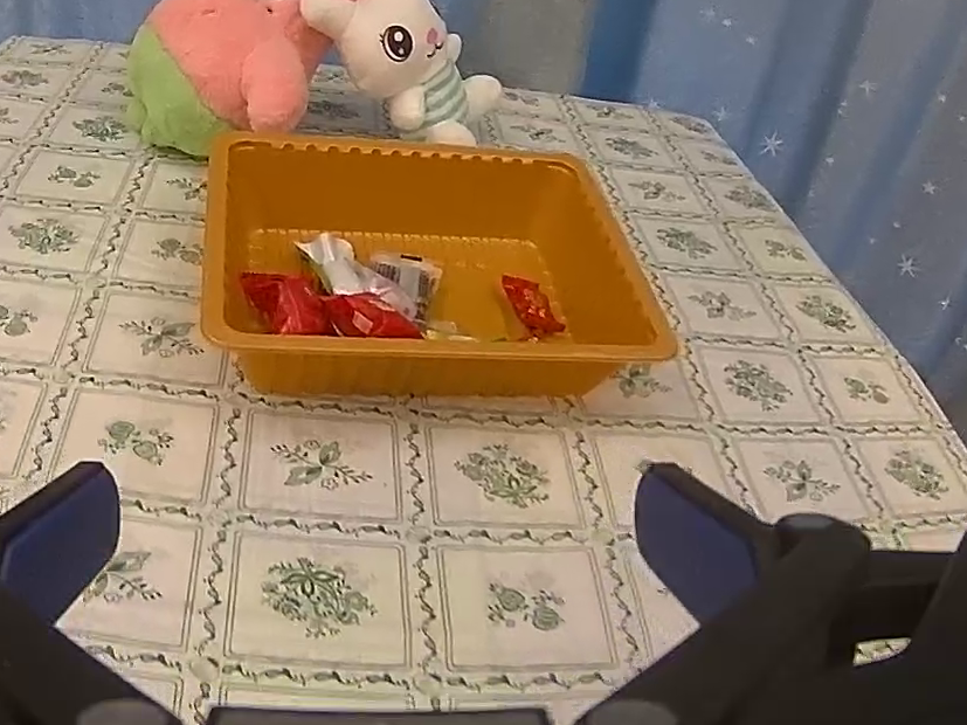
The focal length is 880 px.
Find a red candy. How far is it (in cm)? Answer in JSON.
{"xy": [530, 305], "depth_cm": 56.9}
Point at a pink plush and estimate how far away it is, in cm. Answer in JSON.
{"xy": [237, 36], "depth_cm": 64.4}
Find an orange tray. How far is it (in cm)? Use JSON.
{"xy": [491, 215], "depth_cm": 63.9}
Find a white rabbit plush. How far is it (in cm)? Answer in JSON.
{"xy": [393, 41], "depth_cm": 68.3}
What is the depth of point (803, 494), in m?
0.480
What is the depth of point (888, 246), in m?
1.004
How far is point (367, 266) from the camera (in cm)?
58.2
